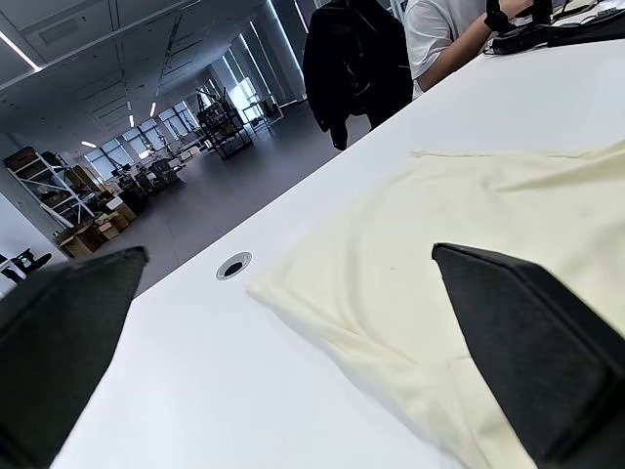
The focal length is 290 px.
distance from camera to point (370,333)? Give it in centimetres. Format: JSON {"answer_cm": 24.2}
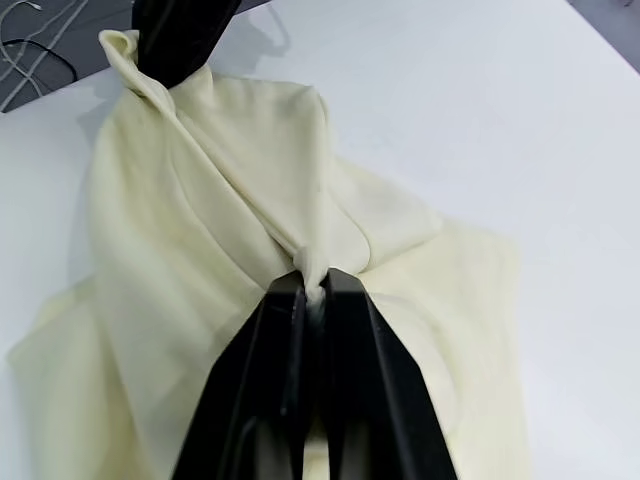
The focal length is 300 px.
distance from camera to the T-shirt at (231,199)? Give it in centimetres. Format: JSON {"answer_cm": 11.8}
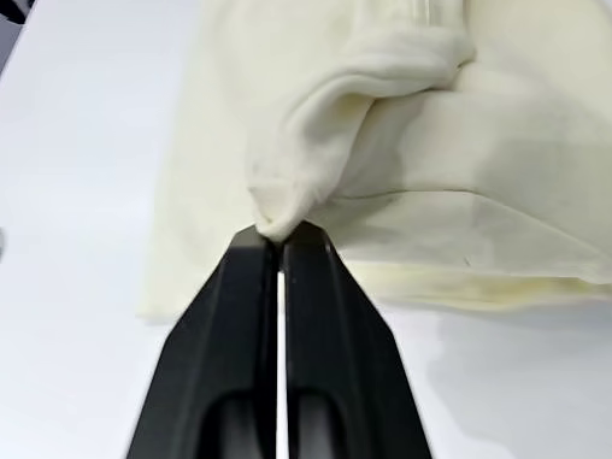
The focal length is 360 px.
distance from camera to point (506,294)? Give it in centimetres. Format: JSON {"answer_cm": 13.8}
